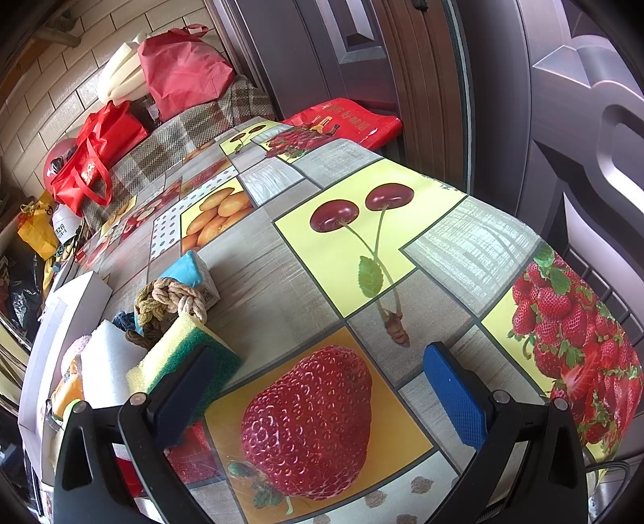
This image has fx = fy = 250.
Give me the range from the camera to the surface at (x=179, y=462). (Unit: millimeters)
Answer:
103 mm
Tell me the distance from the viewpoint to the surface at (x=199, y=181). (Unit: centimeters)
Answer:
37.1 cm
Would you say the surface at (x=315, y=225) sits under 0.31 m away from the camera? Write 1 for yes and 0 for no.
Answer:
1
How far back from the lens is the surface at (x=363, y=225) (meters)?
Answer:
0.175 m
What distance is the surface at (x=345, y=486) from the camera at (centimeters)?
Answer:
8.2 cm
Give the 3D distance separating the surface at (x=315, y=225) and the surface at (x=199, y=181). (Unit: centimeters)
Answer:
29.4 cm
